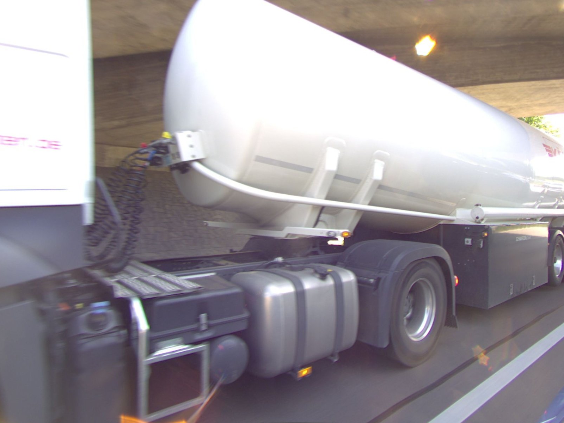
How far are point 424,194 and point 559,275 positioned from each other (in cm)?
421

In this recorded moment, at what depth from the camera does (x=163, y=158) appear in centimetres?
194

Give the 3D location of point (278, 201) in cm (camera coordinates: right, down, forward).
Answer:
(-3, -9, 337)

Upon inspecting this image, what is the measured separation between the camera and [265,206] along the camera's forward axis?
347cm

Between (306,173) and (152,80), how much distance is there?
1.60 meters

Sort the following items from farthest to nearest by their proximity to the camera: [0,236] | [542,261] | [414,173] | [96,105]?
[542,261]
[414,173]
[96,105]
[0,236]

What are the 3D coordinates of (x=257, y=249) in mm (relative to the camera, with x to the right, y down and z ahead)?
(-342, 535, 5102)

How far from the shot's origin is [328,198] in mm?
3221

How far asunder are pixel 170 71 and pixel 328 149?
158 cm

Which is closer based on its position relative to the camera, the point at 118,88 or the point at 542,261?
the point at 118,88

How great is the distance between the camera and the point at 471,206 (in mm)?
4853

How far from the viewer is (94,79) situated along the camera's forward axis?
172 cm

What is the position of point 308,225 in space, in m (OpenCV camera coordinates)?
(0.30, 0.15, 3.82)

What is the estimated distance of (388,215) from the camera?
4.26 m

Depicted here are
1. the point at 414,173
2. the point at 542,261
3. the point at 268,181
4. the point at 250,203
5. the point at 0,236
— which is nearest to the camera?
the point at 0,236

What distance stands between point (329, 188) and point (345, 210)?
0.57m

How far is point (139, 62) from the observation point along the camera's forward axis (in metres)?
1.84

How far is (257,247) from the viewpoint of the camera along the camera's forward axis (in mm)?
5154

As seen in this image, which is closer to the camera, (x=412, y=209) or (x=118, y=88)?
(x=118, y=88)

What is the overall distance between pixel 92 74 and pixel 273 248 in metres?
3.53

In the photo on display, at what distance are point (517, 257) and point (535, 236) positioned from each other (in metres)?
0.86

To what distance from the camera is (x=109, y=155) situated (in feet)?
5.85

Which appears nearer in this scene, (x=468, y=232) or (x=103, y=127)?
(x=103, y=127)
